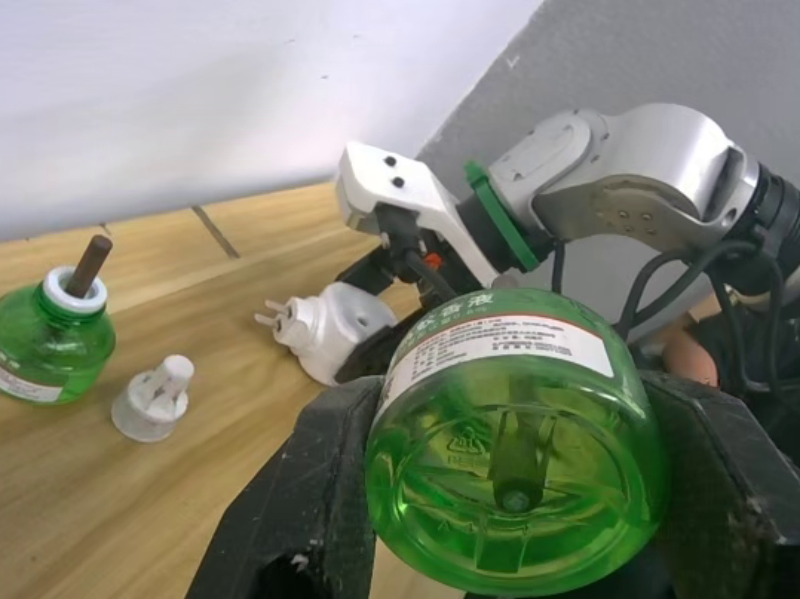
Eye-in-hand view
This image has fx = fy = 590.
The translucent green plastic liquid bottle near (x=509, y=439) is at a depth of 79 millimetres.
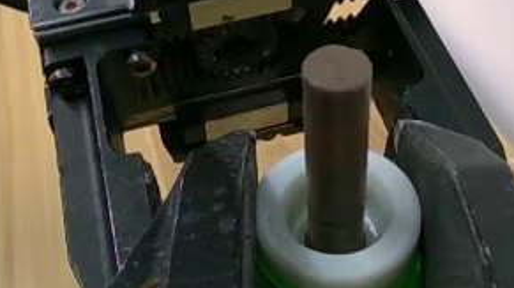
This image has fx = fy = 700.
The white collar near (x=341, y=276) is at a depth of 79 millimetres.
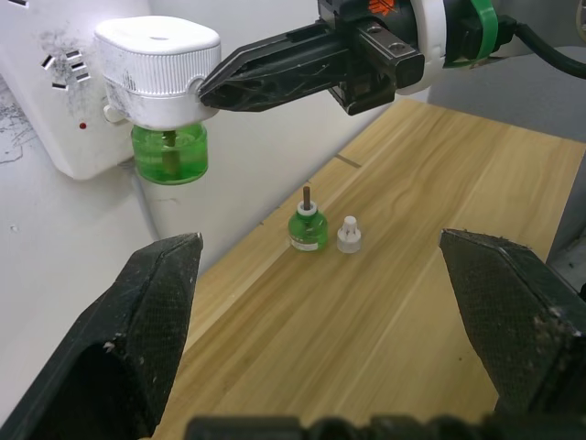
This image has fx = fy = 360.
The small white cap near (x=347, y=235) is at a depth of 402 millimetres.
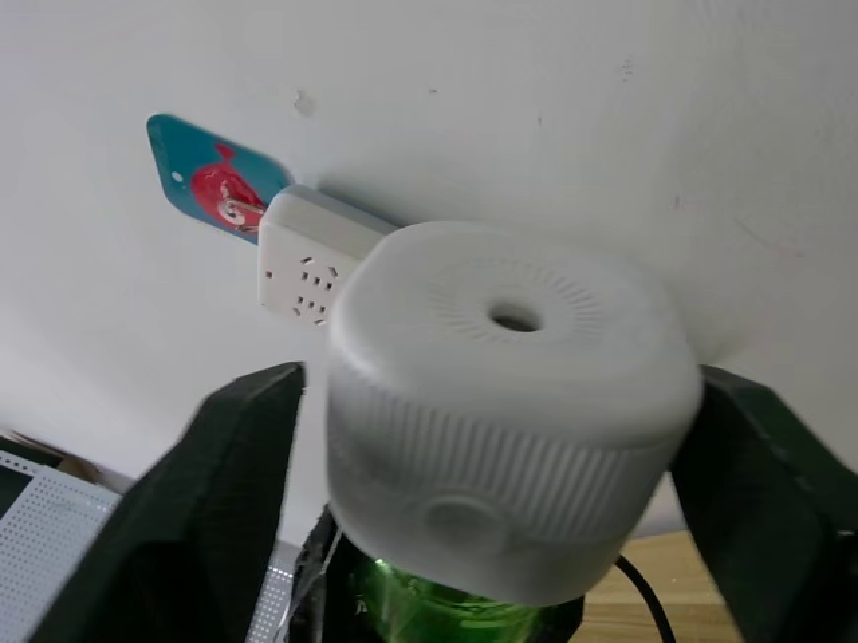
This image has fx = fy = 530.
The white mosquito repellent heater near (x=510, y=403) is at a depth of 68 millimetres.
